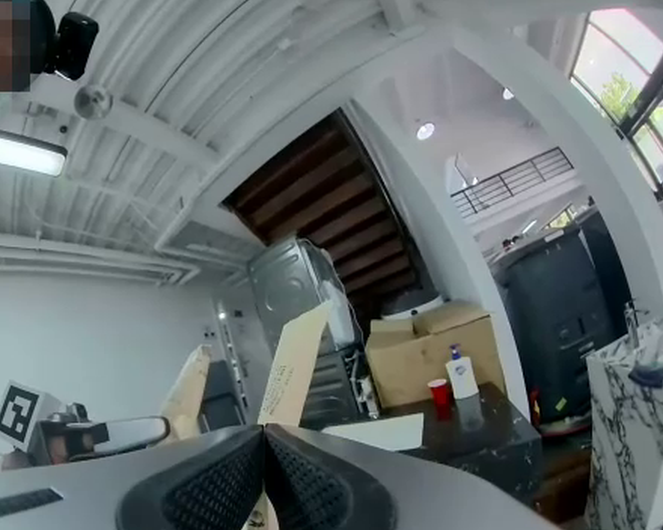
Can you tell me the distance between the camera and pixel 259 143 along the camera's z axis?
1572mm

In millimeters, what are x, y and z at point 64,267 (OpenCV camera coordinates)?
(-2527, -132, 1281)

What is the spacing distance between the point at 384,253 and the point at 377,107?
59.94 inches

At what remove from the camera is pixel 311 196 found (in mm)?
2193

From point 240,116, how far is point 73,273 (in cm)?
220.2

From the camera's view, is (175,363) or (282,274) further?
(175,363)

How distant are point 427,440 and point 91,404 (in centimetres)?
243.6

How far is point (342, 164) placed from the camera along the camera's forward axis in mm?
1999

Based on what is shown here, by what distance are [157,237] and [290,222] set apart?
1.421m

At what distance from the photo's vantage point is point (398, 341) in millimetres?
1255

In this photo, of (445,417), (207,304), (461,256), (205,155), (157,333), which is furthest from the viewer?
(207,304)

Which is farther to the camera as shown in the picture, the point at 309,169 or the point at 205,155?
the point at 309,169

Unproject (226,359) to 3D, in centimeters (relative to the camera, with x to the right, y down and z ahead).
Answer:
(-134.9, 122.4, 258.6)

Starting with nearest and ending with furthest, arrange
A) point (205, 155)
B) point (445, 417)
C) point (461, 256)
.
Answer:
point (445, 417) < point (461, 256) < point (205, 155)

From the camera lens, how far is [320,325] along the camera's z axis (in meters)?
0.141

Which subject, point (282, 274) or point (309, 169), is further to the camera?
point (309, 169)

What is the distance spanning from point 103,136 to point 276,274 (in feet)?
5.261

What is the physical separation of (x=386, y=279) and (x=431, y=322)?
186.8 centimetres

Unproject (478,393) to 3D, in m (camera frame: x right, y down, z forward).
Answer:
(0.569, 0.437, 0.725)

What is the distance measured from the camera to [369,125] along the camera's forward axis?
168.4 centimetres

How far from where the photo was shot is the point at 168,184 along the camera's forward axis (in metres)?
1.657

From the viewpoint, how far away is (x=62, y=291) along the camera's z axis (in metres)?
1.228

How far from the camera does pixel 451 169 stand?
17.983 feet
